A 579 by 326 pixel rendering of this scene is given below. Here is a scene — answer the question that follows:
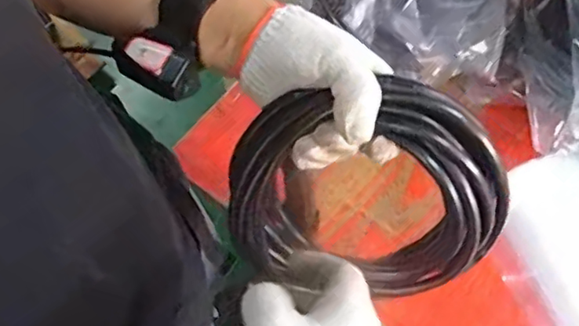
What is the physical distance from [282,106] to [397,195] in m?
0.41

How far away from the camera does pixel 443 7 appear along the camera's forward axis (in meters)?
0.77

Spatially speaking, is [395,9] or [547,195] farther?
[547,195]

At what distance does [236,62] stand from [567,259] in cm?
63.3

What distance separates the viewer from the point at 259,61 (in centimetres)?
41.8

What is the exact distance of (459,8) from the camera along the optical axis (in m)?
0.77

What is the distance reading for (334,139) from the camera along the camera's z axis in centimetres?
39.7

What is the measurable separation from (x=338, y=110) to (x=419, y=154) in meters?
0.07

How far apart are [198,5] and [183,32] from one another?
0.075ft

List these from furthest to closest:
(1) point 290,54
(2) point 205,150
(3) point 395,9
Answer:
(2) point 205,150
(3) point 395,9
(1) point 290,54

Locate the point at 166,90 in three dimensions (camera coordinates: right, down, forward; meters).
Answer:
(-0.091, -0.054, 0.428)

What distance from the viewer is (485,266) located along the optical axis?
2.519 ft

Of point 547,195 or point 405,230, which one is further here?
point 547,195

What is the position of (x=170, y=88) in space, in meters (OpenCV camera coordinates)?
(-0.087, -0.055, 0.426)

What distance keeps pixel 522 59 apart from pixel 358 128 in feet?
1.71

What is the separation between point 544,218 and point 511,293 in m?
0.16

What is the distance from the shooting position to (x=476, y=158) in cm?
41.5

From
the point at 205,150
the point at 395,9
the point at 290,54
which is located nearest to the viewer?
the point at 290,54

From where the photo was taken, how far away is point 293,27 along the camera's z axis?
0.41 m

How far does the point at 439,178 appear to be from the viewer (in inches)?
16.37

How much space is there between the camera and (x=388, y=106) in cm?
39.9

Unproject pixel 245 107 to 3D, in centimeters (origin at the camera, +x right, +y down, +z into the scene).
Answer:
(-6.3, -7.9, 82.9)

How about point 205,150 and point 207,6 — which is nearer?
point 207,6
